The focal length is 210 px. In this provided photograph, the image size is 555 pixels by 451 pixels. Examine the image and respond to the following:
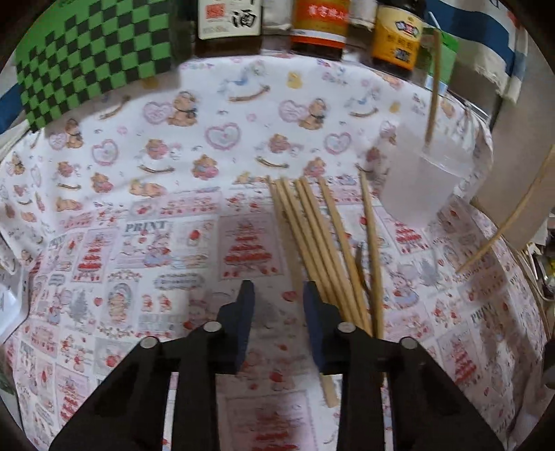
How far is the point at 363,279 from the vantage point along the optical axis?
0.556 feet

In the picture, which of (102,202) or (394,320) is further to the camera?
(102,202)

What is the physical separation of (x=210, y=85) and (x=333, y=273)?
0.20 metres

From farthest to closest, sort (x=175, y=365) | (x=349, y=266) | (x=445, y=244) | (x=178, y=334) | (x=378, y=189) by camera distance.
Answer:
(x=378, y=189) → (x=445, y=244) → (x=349, y=266) → (x=178, y=334) → (x=175, y=365)

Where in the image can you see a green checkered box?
(93,52)

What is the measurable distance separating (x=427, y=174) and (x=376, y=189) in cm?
9.9

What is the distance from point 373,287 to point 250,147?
183mm

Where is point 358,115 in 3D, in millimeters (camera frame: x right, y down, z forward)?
(94, -133, 205)

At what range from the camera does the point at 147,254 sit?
17.6 centimetres

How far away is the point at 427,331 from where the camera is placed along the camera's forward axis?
13.6cm

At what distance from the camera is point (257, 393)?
11.0 centimetres

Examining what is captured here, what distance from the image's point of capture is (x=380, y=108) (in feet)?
0.65

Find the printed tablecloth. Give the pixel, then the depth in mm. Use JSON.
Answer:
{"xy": [180, 145], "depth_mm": 190}

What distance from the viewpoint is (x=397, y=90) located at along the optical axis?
0.583 ft

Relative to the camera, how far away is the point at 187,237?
19.3cm

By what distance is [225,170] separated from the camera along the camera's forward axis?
0.755ft

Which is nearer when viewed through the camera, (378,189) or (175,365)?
(175,365)

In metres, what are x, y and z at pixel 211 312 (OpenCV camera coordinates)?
(-0.049, 0.061, 0.148)

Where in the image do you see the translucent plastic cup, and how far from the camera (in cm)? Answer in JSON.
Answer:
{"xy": [420, 184], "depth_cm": 17.5}

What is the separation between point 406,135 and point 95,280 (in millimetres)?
336
